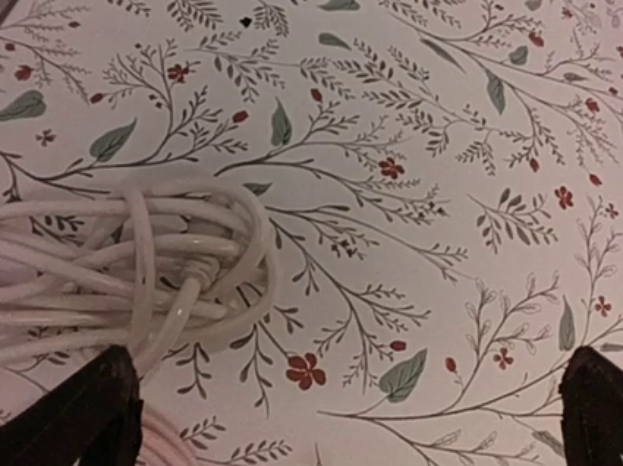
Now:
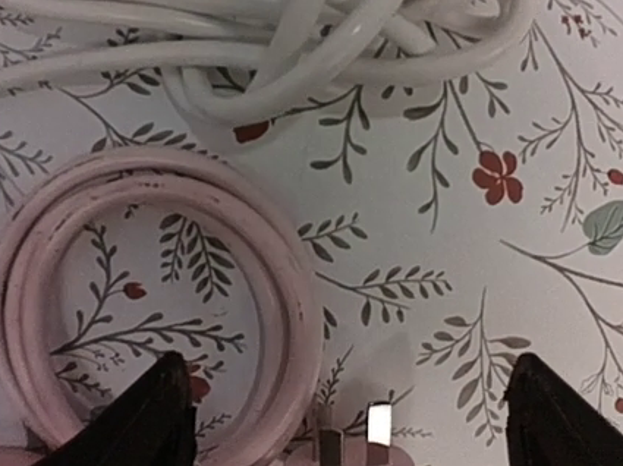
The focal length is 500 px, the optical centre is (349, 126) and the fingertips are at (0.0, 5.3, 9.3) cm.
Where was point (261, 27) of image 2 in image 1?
[125, 317]
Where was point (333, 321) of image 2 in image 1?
out of view
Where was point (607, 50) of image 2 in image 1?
[372, 258]
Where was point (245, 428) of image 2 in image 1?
out of view
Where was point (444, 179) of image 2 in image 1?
[267, 382]
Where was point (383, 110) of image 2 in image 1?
[215, 347]
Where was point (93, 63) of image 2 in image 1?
[24, 352]
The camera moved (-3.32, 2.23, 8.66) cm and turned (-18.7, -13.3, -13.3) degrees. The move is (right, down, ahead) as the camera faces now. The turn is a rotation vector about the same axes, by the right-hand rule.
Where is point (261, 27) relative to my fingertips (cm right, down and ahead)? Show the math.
Match in image 1: (125, 317)
Lens distortion: too large to triangulate
Estimated depth ≈ 13.8 cm
Right of the camera = (x − centre x) × depth ÷ focal length = (261 − 349) × 13.8 ÷ 500 = -2.4 cm
Down from the camera = (y − centre y) × depth ÷ focal length = (27 − 126) × 13.8 ÷ 500 = -2.7 cm
From the fingertips = (right, down, depth) − fingertips = (-2.4, -2.7, 13.8) − (0.0, 5.3, 9.3) = (-2.4, -8.0, 4.5) cm
Would closing now pinch that exact spot? no
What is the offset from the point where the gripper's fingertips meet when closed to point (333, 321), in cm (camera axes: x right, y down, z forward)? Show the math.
Match in image 1: out of view, so can't triangulate
Estimated depth ≈ 14.1 cm
Right of the camera ≈ -0.5 cm
Down from the camera ≈ 5.8 cm
From the fingertips = (right, down, depth) − fingertips = (-0.5, 5.8, 14.1) − (0.0, 5.3, 9.3) = (-0.5, 0.5, 4.8) cm
Would closing now pinch that exact spot? no
